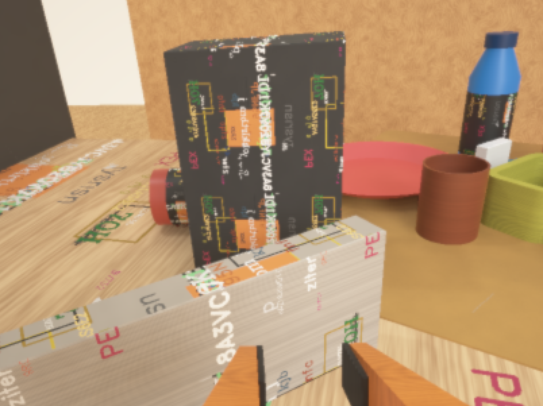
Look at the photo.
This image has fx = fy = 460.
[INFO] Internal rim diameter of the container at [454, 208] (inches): 1.8
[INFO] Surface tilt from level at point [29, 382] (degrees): 90
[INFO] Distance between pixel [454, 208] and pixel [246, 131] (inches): 7.1
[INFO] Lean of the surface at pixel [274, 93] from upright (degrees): 0
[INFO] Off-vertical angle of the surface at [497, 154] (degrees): 0
